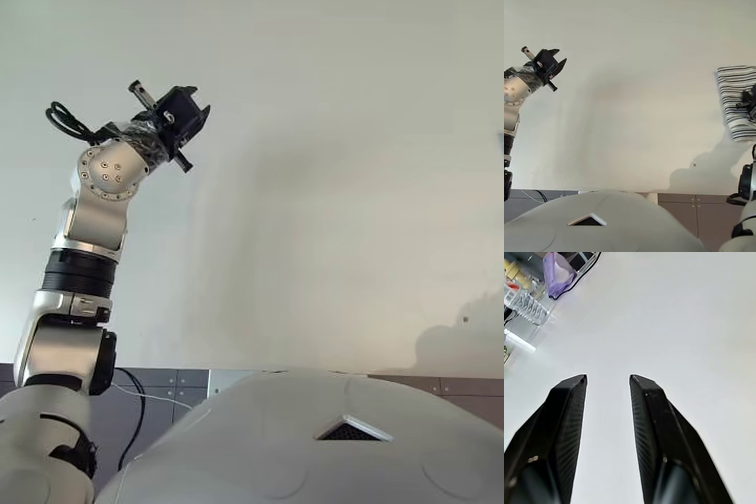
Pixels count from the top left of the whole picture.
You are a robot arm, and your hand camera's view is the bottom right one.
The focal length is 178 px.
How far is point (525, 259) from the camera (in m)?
0.70
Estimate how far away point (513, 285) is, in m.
0.50
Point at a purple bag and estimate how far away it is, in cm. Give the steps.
Location: (558, 273)
Edge pixels: (544, 282), (568, 262)
Size in pixels = √((568 - 544)² + (282 - 262)²) = 31 px
Real size ≈ 10.9 cm
Distance from the camera = focal length · real size / size in pixels = 178 · 10.9 / 31 = 62.6 cm
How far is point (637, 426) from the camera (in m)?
0.08
